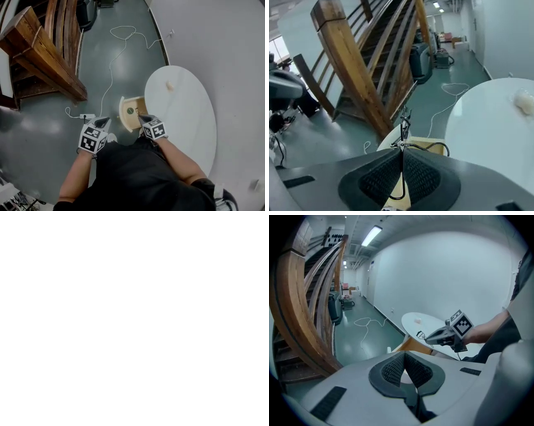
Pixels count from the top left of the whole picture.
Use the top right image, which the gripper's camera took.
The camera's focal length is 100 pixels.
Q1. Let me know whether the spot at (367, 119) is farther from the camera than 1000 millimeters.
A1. no

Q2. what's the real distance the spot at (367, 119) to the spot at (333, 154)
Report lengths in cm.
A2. 87.3 centimeters

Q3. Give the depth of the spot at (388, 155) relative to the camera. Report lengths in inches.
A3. 3.5 inches

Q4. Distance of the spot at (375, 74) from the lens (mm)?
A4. 1522 millimeters

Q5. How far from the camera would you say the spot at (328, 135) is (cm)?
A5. 143.0 centimeters

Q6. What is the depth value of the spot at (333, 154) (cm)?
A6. 112.0 centimeters

